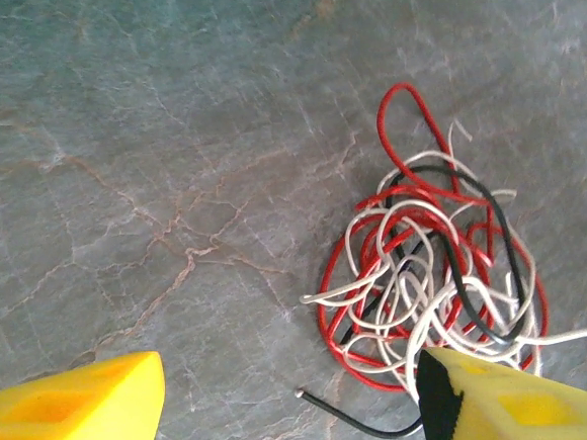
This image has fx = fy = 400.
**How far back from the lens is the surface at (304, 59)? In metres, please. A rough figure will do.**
approx. 0.21 metres

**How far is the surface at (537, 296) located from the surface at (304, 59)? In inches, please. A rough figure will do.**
approx. 8 inches

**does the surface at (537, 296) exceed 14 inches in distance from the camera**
no

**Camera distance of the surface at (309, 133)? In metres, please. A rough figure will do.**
approx. 0.20 metres

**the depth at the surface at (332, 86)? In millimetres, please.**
approx. 212 millimetres

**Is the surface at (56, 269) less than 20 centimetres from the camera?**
yes

